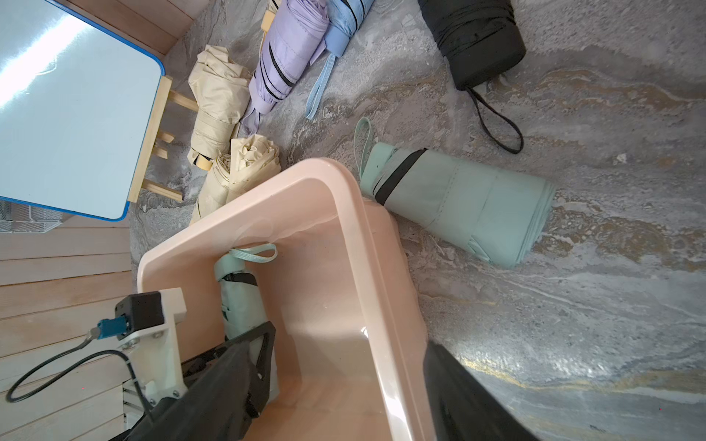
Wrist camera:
Give me the depth of point (55, 297).
(A) 7.1 cm
(B) 59.0 cm
(C) 14.4 cm
(D) 29.2 cm
(B)
What distance is point (320, 384) from the camera at?
(A) 18.9 cm
(B) 30.5 cm
(B)
What's the camera's distance to point (417, 298)?
(A) 53.7 cm
(B) 25.7 cm
(C) 5.9 cm
(D) 12.3 cm
(B)
What's the distance from my viewpoint to point (411, 281)?
(A) 98.7 cm
(B) 50.2 cm
(C) 25.5 cm
(C)
please estimate depth for point (91, 251)
(A) 392.8 cm
(B) 118.9 cm
(C) 216.2 cm
(D) 65.5 cm
(D)
Checking: how far is point (135, 24) from my camera right now?
(A) 82.3 cm
(B) 53.0 cm
(B)
